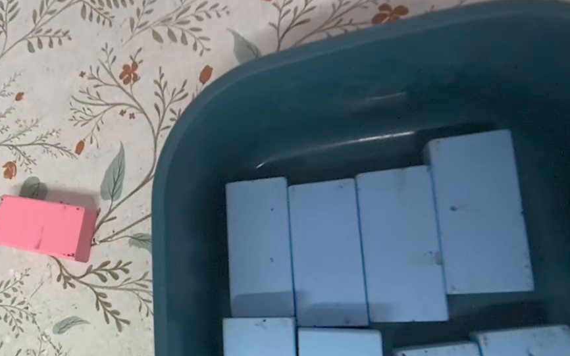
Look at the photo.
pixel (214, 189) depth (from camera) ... 8 in.
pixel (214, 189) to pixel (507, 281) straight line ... 5 in.
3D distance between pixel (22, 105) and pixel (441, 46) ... 9 in.
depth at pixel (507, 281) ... 8 in.
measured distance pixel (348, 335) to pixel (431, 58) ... 4 in.
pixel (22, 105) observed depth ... 10 in.
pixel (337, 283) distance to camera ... 8 in.
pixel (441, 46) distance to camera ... 7 in.
